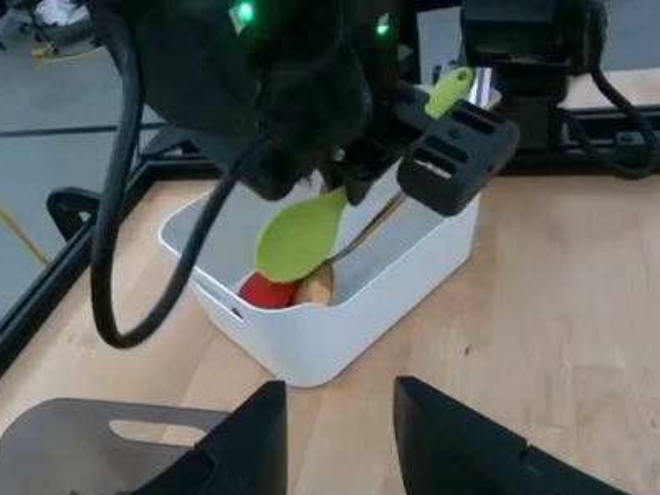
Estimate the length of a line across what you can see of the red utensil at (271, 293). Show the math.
Actual size ≈ 3.8 cm
Endpoints: (242, 286), (293, 299)
Apparent size = √((293 - 242)² + (299 - 286)²) = 53 px
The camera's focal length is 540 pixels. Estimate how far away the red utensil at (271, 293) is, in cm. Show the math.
Depth = focal length · actual size / apparent size = 540 · 3.8 / 53 = 38.7 cm
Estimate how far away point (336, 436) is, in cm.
31.1
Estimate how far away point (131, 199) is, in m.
0.536
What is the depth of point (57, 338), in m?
0.427
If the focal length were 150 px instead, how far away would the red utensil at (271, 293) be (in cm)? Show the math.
Depth = focal length · actual size / apparent size = 150 · 3.8 / 53 = 10.8 cm
